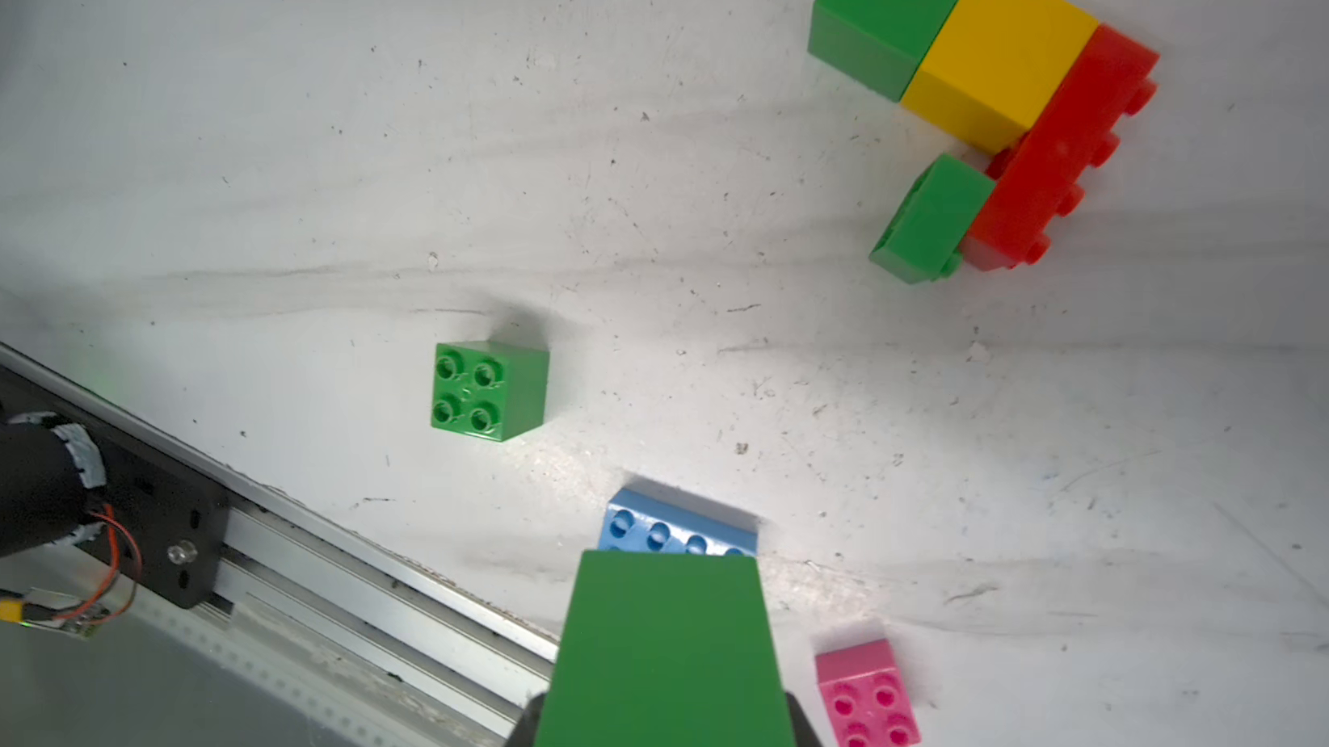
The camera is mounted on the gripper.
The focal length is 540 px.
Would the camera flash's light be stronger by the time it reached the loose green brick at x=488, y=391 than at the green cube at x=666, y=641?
no
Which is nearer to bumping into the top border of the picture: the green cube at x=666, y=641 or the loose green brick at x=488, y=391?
the loose green brick
